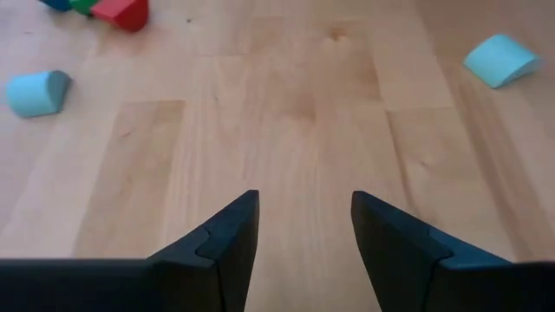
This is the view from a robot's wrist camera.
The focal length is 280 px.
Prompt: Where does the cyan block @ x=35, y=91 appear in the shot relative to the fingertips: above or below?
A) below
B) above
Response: B) above

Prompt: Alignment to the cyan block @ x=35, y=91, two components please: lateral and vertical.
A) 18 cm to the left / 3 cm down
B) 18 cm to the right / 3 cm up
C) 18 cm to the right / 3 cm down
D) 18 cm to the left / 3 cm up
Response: D) 18 cm to the left / 3 cm up

